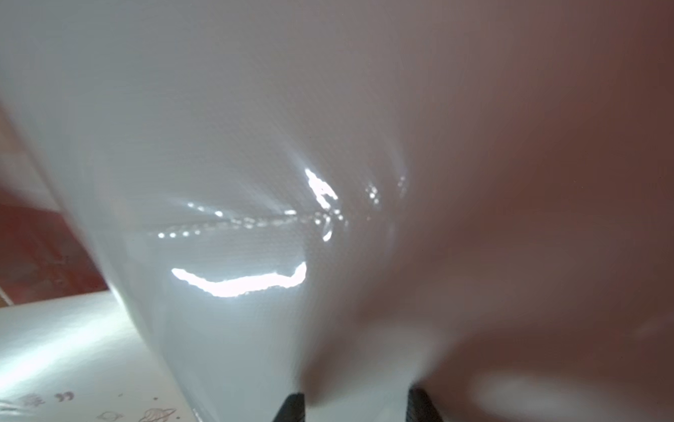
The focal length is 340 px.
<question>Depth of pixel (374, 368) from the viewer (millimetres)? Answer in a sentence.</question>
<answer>From where the picture was taken, pixel (374, 368) is about 97 millimetres away.</answer>
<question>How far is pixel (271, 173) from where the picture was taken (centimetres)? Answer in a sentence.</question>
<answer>The distance from the camera to pixel (271, 173) is 6.6 centimetres.</answer>
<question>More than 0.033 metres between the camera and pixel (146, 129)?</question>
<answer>Yes</answer>
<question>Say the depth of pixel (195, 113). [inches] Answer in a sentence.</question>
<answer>The distance from the camera to pixel (195, 113) is 2.5 inches.</answer>
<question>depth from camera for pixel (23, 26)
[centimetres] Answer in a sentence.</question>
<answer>Looking through the camera, pixel (23, 26) is about 6.8 centimetres away.</answer>
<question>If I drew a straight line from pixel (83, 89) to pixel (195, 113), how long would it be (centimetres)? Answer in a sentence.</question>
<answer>As the crow flies, pixel (83, 89) to pixel (195, 113) is 2.5 centimetres.</answer>
